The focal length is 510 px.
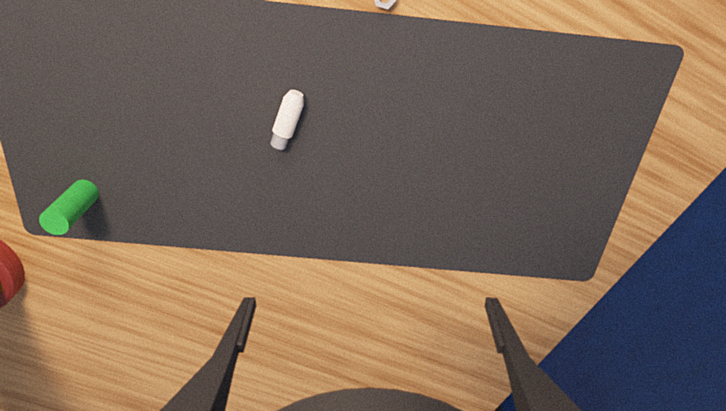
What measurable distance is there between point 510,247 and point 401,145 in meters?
0.153

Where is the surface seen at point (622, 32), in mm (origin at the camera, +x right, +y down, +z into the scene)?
(201, -134, 396)

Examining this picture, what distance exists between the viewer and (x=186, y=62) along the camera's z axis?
406 millimetres

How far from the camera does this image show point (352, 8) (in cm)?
38.7

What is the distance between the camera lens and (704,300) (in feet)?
5.007

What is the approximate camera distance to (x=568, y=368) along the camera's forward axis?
167.0 cm

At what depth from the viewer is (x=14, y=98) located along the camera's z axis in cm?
42.1

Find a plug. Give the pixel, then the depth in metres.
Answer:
(287,119), 0.412 metres

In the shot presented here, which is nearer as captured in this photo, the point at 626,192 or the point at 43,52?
the point at 43,52

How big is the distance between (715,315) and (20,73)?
5.978 ft

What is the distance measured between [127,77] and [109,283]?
0.223 meters

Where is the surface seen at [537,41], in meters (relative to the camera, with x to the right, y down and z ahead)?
(0.136, -0.128, 0.397)

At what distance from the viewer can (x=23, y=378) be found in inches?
23.21

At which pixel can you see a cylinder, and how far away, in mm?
(68, 207), 423 mm

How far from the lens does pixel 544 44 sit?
1.308 ft

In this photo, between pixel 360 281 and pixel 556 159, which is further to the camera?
pixel 360 281

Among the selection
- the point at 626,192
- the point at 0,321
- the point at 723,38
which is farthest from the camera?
the point at 0,321

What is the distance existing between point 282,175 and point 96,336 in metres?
0.294

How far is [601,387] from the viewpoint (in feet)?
5.623
